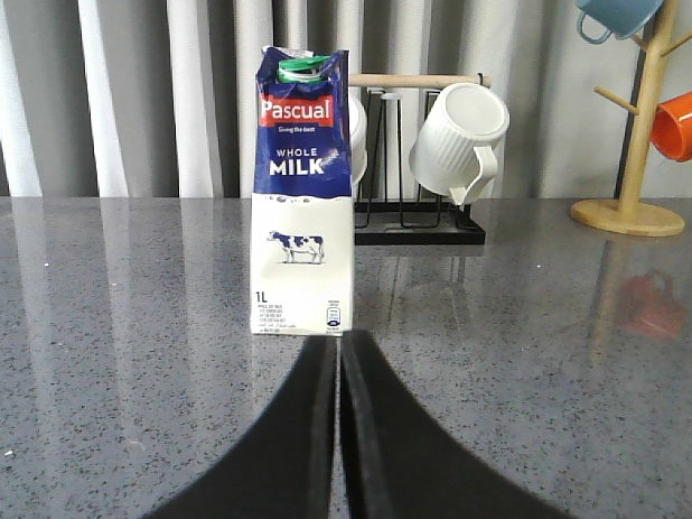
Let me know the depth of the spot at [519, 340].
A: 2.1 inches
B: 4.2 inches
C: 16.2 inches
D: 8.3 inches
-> C: 16.2 inches
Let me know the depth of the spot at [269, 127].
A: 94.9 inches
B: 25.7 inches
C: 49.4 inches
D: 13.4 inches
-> D: 13.4 inches
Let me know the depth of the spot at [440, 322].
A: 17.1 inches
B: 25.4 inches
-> A: 17.1 inches
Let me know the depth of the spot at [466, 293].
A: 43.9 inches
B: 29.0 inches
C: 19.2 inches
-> C: 19.2 inches
